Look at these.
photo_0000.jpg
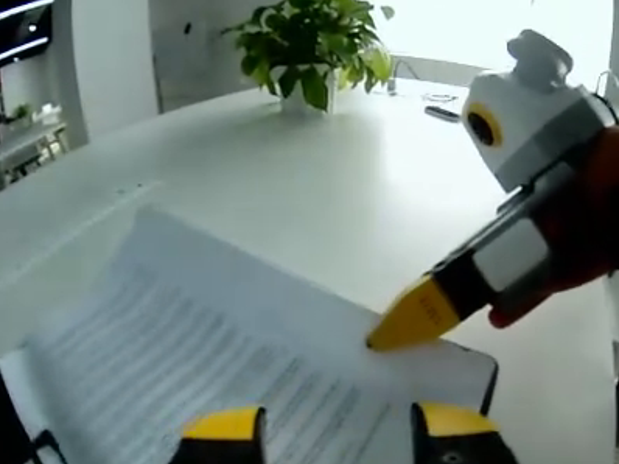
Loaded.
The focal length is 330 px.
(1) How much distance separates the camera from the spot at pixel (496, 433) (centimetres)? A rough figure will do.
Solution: Approx. 7 cm
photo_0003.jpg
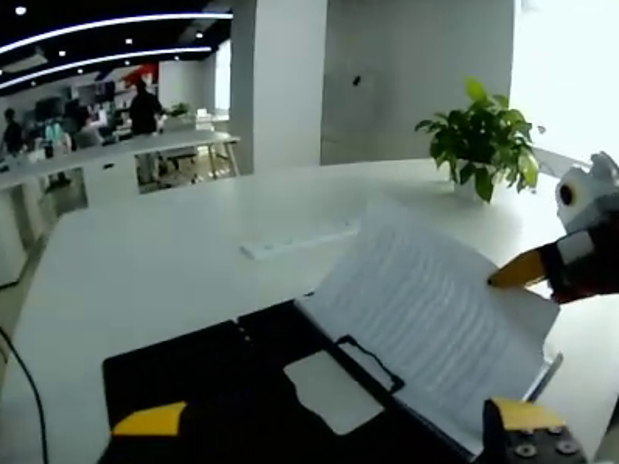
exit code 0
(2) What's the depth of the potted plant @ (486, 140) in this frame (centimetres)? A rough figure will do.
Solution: Approx. 81 cm
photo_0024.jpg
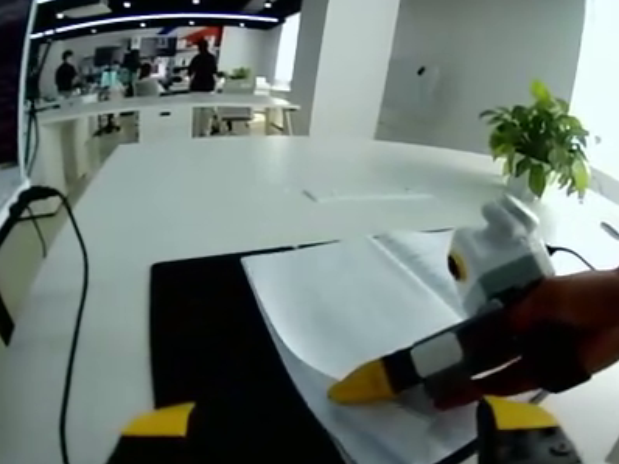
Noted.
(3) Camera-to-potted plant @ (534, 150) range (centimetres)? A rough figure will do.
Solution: Approx. 77 cm
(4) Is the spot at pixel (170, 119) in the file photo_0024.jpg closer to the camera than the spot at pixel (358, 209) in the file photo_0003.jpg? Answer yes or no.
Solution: No
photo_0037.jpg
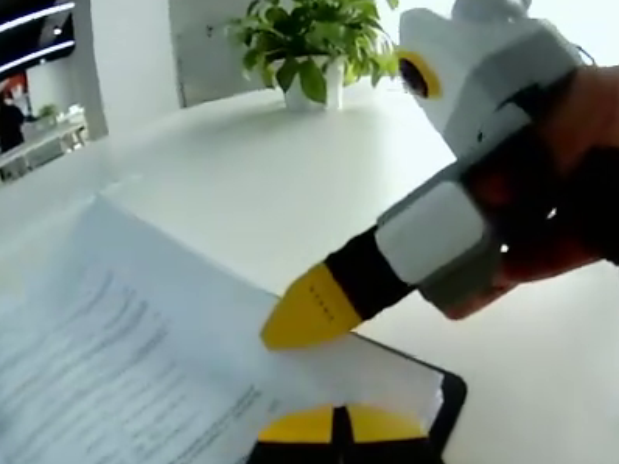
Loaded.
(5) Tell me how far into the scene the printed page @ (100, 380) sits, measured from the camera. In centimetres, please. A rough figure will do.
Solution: Approx. 13 cm
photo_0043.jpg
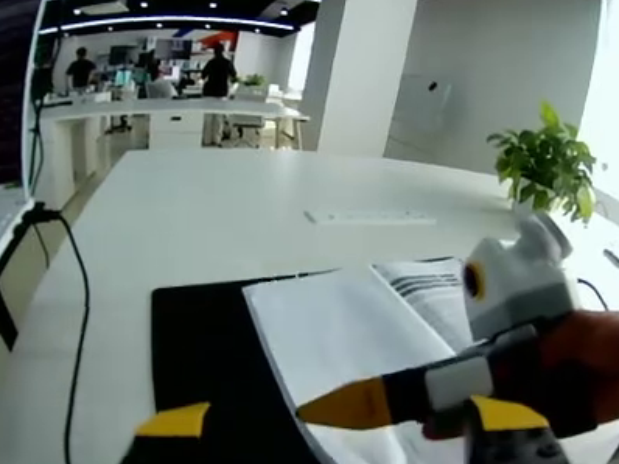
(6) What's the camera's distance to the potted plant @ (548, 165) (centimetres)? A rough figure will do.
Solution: Approx. 74 cm
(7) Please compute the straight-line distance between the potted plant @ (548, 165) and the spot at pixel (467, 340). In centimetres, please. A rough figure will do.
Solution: Approx. 72 cm
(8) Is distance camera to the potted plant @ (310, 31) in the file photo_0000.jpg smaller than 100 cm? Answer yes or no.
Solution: Yes
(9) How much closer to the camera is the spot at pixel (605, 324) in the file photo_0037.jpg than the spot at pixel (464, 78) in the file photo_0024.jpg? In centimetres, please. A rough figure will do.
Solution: 261 cm
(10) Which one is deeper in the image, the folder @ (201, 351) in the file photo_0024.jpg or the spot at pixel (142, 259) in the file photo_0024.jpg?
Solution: The spot at pixel (142, 259) in the file photo_0024.jpg
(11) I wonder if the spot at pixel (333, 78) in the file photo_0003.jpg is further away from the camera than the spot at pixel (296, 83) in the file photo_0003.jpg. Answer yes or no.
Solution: Yes
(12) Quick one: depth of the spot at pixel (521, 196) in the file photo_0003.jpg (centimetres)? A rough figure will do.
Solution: Approx. 103 cm
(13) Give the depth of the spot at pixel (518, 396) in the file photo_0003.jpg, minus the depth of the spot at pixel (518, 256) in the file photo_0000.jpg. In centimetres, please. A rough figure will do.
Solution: 10 cm
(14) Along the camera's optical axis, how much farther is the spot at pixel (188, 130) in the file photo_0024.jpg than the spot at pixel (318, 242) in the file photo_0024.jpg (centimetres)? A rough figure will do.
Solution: Approx. 172 cm
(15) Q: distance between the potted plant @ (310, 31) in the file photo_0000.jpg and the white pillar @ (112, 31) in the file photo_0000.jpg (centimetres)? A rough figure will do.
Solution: Approx. 238 cm
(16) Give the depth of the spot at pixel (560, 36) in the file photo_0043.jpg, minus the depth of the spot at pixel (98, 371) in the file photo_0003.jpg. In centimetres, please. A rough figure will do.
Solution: 150 cm
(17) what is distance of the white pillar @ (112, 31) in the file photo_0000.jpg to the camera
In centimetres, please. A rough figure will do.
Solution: Approx. 191 cm
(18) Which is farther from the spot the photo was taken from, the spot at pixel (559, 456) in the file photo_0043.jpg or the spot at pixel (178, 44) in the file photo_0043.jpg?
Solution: The spot at pixel (178, 44) in the file photo_0043.jpg
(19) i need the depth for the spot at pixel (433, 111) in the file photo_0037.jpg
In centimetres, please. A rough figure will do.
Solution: Approx. 14 cm
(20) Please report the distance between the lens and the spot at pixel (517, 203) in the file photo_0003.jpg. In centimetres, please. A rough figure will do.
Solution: Approx. 95 cm
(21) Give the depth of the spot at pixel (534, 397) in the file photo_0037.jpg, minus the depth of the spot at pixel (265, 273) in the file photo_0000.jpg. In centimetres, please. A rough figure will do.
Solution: -14 cm
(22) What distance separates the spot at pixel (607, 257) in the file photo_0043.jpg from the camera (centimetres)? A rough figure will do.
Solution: Approx. 72 cm
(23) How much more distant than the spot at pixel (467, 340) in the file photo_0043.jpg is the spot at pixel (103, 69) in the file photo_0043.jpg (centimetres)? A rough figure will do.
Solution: Approx. 393 cm
